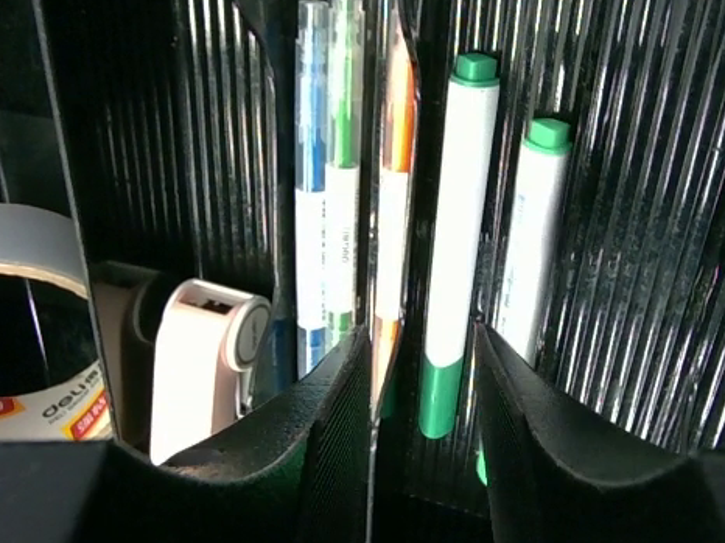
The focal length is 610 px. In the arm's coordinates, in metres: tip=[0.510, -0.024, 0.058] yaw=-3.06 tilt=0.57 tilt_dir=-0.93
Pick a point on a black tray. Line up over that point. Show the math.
Black tray: pixel (697, 179)
Spot straight below the gripper: (459, 273)
Error right in the picture ~ 0.060 m
Error up in the picture ~ 0.031 m
Picture right, in the arm's axes = (cos(yaw), sin(yaw)) = (cos(-3.06), sin(-3.06)) = (-0.997, -0.082)
Picture up, in the arm's axes = (-sin(yaw), cos(yaw)) = (0.082, -0.997)
Move = error right * picture right + error up * picture up = 0.060 * (-0.997, -0.082) + 0.031 * (0.082, -0.997) = (-0.057, -0.036) m
Goal = tip + move = (0.510, -0.024) + (-0.057, -0.036) = (0.453, -0.060) m
Distance to move = sqrt((-0.057)**2 + (-0.036)**2) = 0.067 m
Lined up before the move (within 0.02 m)? 0.067 >= 0.02, so no
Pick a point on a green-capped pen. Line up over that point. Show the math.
Green-capped pen: pixel (456, 240)
Spot straight below the gripper: (459, 273)
Error right in the picture ~ 0.000 m
Error up in the picture ~ 0.010 m
Picture right, in the arm's axes = (cos(yaw), sin(yaw)) = (cos(-3.06), sin(-3.06)) = (-0.997, -0.082)
Picture up, in the arm's axes = (-sin(yaw), cos(yaw)) = (0.082, -0.997)
Move = error right * picture right + error up * picture up = 0.000 * (-0.997, -0.082) + 0.010 * (0.082, -0.997) = (0.001, -0.010) m
Goal = tip + move = (0.510, -0.024) + (0.001, -0.010) = (0.511, -0.034) m
Distance to move = sqrt(0.001**2 + (-0.010)**2) = 0.010 m
Lined up before the move (within 0.02 m)? 0.010 < 0.02, so yes
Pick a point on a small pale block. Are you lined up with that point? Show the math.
Small pale block: pixel (207, 358)
Spot straight below the gripper: (459, 273)
Error right in the picture ~ -0.075 m
Error up in the picture ~ -0.031 m
Picture right, in the arm's axes = (cos(yaw), sin(yaw)) = (cos(-3.06), sin(-3.06)) = (-0.997, -0.082)
Picture up, in the arm's axes = (-sin(yaw), cos(yaw)) = (0.082, -0.997)
Move = error right * picture right + error up * picture up = -0.075 * (-0.997, -0.082) + (-0.031) * (0.082, -0.997) = (0.072, 0.037) m
Goal = tip + move = (0.510, -0.024) + (0.072, 0.037) = (0.582, 0.013) m
Distance to move = sqrt(0.072**2 + 0.037**2) = 0.081 m
Lined up (within 0.02 m)? 0.081 >= 0.02, so no
